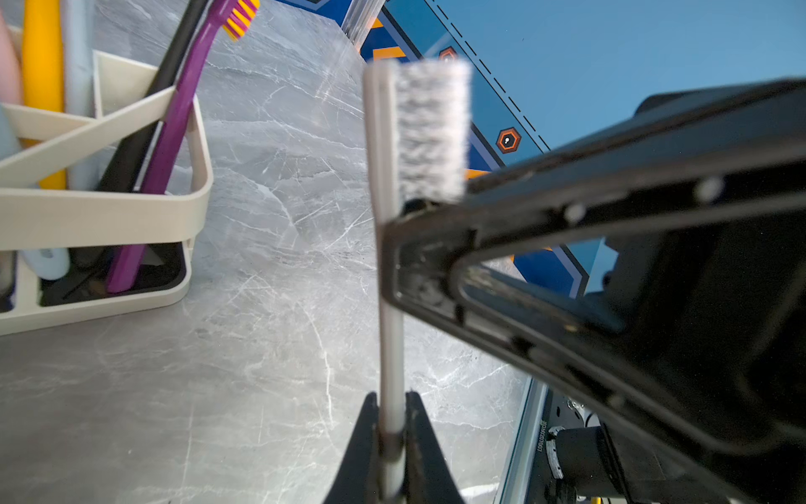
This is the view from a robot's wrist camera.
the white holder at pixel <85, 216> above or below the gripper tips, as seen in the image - above
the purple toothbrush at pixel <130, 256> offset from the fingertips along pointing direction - 8.4 cm
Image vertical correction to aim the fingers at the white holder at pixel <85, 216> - up
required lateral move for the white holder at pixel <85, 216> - left
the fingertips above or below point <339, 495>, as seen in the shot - above
